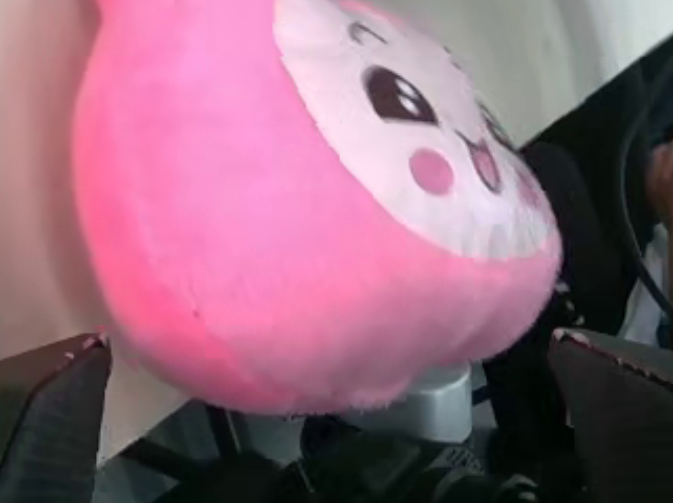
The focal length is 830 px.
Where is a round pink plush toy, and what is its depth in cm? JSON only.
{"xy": [317, 223], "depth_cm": 11.5}
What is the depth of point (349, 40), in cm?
13.8
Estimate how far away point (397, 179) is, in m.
0.123
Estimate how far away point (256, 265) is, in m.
0.113
